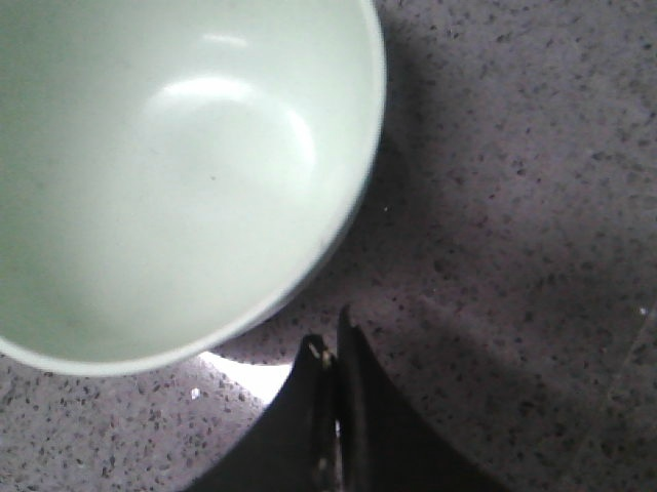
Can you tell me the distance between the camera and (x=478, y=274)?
155 mm

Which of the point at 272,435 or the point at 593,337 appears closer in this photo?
the point at 272,435

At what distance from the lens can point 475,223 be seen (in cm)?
15.9

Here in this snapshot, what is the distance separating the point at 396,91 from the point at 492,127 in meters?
0.04

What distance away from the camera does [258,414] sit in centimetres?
15.9

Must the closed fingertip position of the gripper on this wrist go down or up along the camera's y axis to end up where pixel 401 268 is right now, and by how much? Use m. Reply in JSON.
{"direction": "up", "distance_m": 0.021}

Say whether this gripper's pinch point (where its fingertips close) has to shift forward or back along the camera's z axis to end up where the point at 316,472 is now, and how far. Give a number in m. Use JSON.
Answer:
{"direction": "back", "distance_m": 0.052}

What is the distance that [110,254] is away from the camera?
168 millimetres

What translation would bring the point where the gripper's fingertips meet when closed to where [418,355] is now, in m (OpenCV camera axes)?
(0.025, 0.005, 0.037)

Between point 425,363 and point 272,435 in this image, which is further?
point 425,363

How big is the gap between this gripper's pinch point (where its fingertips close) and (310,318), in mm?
47

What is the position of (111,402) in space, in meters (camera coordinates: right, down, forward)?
(-0.071, 0.056, 0.170)

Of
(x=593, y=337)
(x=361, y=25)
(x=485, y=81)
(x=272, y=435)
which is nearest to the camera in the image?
(x=272, y=435)

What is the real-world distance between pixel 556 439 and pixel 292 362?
79mm

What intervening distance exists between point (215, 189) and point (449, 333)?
92 millimetres

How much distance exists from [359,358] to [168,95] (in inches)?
5.18

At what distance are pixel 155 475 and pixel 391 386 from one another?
0.361 ft

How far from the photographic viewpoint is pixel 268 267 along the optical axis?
0.537 feet

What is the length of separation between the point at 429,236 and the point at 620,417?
0.235 feet

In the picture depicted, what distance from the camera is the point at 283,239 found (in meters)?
0.17

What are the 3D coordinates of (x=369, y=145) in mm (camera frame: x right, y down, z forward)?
(10, -19, 110)

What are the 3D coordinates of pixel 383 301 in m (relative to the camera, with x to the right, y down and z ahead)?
(0.018, 0.021, 0.159)

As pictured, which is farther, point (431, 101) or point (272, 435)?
point (431, 101)

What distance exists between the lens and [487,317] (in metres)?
0.15

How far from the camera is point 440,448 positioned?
0.230 ft

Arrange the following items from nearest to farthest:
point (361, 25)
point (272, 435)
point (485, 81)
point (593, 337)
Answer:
point (272, 435), point (361, 25), point (593, 337), point (485, 81)

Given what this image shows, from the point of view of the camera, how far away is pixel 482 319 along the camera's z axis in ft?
0.50
